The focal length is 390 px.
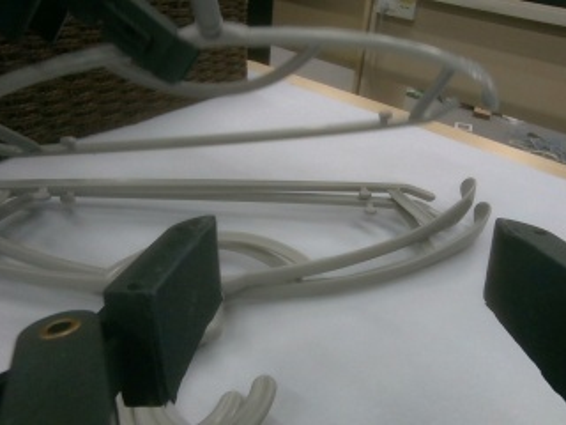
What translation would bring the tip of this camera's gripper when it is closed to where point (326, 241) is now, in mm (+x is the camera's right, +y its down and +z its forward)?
(14, 16, 181)

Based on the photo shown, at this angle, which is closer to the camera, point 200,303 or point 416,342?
point 200,303

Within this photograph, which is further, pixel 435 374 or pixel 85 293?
pixel 85 293

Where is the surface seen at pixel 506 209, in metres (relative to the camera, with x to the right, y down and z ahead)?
(0.206, -0.002, 0.336)

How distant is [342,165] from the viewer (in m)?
0.387

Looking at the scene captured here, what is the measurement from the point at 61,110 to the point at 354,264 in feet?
1.046

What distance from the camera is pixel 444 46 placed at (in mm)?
1443

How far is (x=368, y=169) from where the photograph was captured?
1.257 feet

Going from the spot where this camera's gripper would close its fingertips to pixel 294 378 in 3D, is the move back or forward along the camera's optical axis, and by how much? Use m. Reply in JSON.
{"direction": "forward", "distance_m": 0.090}

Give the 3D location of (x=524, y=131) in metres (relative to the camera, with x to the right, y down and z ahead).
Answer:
(1.339, -0.447, 2.011)

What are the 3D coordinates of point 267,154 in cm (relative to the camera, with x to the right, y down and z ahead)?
(-1.4, -5.9, 39.8)

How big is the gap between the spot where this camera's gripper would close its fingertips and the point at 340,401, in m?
0.120

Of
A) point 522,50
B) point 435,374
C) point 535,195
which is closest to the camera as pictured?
point 435,374

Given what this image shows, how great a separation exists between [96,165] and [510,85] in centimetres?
151.0

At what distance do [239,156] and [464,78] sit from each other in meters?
1.395

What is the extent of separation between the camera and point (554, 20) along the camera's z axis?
3.846 feet

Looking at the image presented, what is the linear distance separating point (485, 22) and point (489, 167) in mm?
1220

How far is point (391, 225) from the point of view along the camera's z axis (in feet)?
1.016

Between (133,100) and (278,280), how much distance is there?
0.983ft

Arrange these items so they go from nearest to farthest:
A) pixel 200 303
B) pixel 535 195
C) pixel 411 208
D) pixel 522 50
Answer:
pixel 200 303 < pixel 411 208 < pixel 535 195 < pixel 522 50

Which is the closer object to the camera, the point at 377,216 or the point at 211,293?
the point at 211,293

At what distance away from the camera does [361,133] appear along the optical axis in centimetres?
45.2

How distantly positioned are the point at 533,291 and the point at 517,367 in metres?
0.168

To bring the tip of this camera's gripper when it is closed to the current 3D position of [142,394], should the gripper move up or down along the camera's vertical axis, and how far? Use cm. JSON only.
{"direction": "down", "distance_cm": 2.7}

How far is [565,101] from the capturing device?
1.299 metres

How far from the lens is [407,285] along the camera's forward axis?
25.7cm

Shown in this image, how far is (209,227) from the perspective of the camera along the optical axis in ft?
0.305
